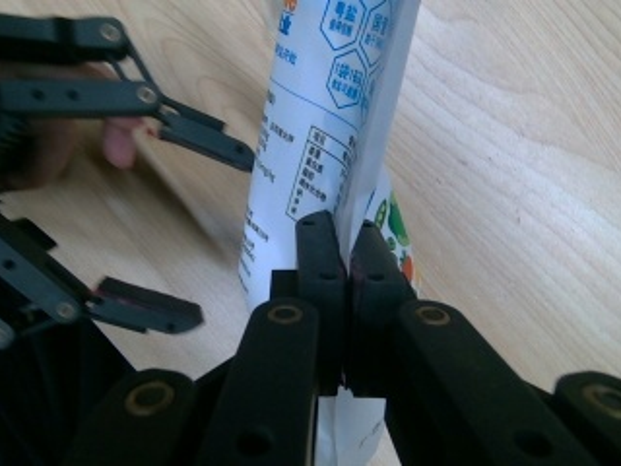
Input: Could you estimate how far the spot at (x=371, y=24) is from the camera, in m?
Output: 0.089 m
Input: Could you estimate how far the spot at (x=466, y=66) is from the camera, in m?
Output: 0.225 m
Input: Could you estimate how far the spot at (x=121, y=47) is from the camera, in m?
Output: 0.143 m
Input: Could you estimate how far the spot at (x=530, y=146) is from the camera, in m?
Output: 0.226 m
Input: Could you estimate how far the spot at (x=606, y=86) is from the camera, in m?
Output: 0.223 m
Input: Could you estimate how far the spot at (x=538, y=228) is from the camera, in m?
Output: 0.227 m
